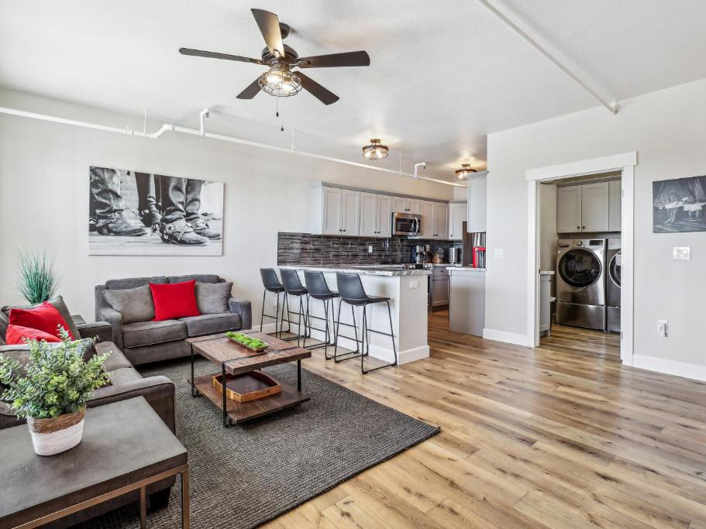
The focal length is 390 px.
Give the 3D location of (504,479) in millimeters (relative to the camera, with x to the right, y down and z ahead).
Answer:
(784, 1112, 2024)

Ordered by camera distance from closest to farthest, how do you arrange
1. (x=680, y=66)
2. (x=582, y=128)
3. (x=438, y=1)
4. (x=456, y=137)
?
(x=438, y=1) < (x=680, y=66) < (x=582, y=128) < (x=456, y=137)

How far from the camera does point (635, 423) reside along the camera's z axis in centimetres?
267

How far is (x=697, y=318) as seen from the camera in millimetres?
3622

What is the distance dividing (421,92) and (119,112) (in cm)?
346

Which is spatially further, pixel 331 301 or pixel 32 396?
pixel 331 301

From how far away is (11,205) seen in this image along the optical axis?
13.1 feet

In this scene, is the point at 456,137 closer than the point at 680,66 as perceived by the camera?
No

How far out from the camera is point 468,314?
18.3 ft

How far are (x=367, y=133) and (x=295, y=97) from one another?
1.47 meters

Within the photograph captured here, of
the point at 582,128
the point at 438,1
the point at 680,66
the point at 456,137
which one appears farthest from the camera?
the point at 456,137

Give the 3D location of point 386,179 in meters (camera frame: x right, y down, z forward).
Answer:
(0.65, -1.66, 7.65)

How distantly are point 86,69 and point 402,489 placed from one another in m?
4.16

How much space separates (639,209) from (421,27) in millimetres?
2909

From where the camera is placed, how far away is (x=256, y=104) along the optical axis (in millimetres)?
4308

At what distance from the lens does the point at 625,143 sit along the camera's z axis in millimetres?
4026

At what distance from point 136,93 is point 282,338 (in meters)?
3.27

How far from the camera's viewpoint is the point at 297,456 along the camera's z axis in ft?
7.37

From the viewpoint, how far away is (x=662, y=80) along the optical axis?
3557mm

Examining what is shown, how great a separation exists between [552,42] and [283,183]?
4055mm

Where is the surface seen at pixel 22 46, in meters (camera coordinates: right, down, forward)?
(-2.59, -1.71, 3.14)

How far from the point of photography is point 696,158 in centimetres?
359

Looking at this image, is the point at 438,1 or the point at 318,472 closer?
the point at 318,472
